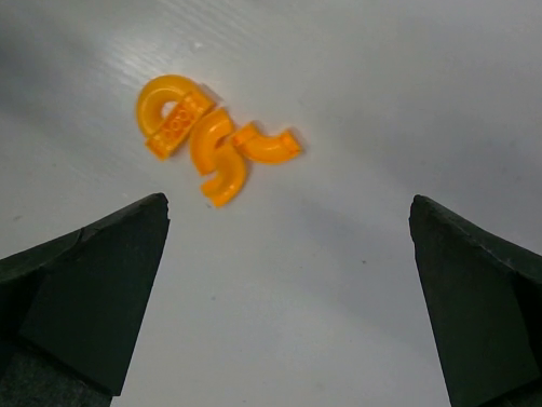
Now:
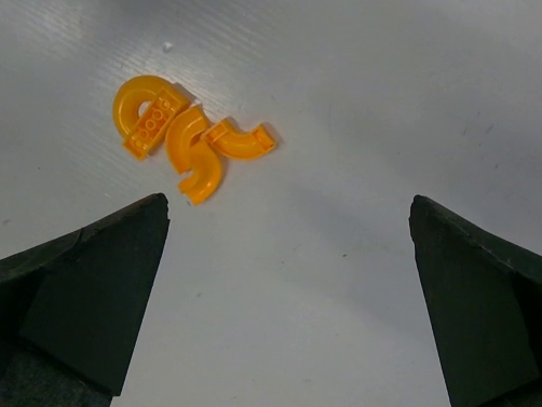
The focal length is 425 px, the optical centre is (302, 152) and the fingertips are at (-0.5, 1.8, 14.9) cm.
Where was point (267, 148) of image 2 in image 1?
[293, 153]
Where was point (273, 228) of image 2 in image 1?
[293, 233]
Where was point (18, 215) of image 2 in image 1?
[30, 212]
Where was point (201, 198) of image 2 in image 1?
[223, 200]
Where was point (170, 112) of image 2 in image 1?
[195, 113]
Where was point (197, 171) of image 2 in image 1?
[221, 173]
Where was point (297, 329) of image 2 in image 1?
[307, 336]
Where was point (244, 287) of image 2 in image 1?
[259, 292]
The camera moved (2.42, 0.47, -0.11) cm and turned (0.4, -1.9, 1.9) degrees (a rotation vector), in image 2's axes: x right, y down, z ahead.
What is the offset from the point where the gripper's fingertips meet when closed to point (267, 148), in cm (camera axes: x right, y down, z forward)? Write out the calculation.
Same point in image 1: (293, 153)
Lens distortion: small
With the camera's turn undone = (293, 153) rotated by (-0.4, 1.9, -1.9) degrees = (307, 156)
Disparity in x = 307 - 267 = 40 px
Pixels from centre = 307 - 302 = 5 px
Depth = (focal length * move right - pixels from centre * move ahead) / disparity = (425 * 2.42 - 5 * (-0.11)) / 40 = (1028.5 - (-0.55)) / 40 = 1029.05 / 40 = 25.7 cm
Right of the camera = (x - centre x) * depth / focal length = (267 - 302) * 25.7 / 425 = -2.1 cm
Down from the camera = (y - centre y) * depth / focal length = (148 - 152) * 25.7 / 425 = -0.2 cm
From the fingertips = (right, down, depth) - fingertips = (-2.1, -0.2, 25.7) - (-0.5, 1.8, 14.9) = (-1.6, -2.0, 10.8) cm
Would closing now pinch that exact spot? no
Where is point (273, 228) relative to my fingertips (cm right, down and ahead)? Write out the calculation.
Same point in image 1: (293, 233)
Lens distortion: small
With the camera's turn undone = (293, 233) rotated by (-0.4, 1.9, -1.9) degrees = (310, 236)
Disparity in x = 310 - 273 = 37 px
Pixels from centre = 310 - 302 = 8 px
Depth = (focal length * move right - pixels from centre * move ahead) / disparity = (425 * 2.42 - 8 * (-0.11)) / 37 = (1028.5 - (-0.88)) / 37 = 1029.38 / 37 = 27.8 cm
Right of the camera = (x - centre x) * depth / focal length = (273 - 302) * 27.8 / 425 = -1.9 cm
Down from the camera = (y - centre y) * depth / focal length = (228 - 152) * 27.8 / 425 = 5.0 cm
From the fingertips = (right, down, depth) - fingertips = (-1.9, 5.0, 27.8) - (-0.5, 1.8, 14.9) = (-1.4, 3.2, 12.9) cm
Would closing now pinch that exact spot? no
